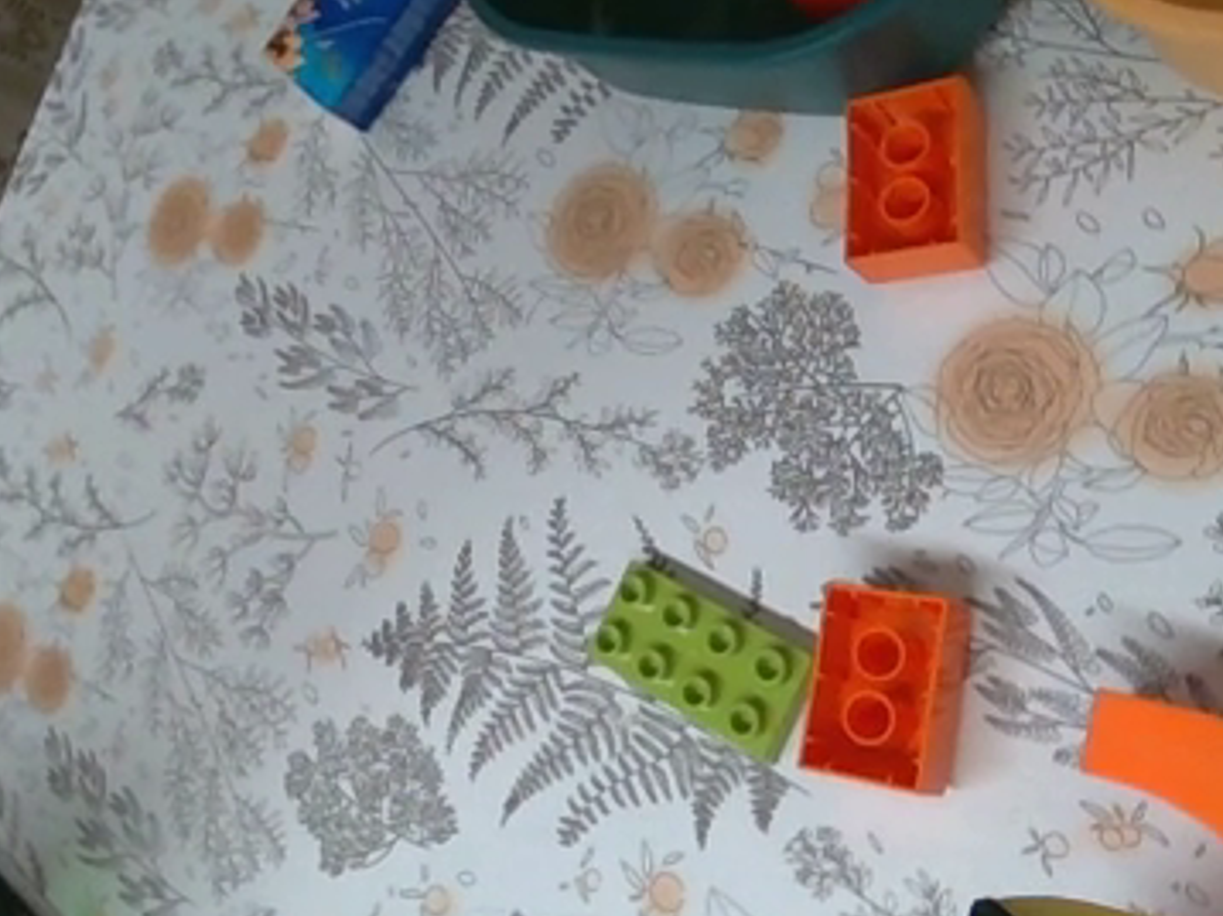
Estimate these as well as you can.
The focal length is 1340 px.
How wide should I open the fingers to get around the orange lego (centimeters)? 3.6 centimeters
Please estimate the real-world length of the orange lego, taking its longest visible dimension. Use centimeters. 5.2 centimeters
depth of the orange lego
Use centimeters. 35.1 centimeters
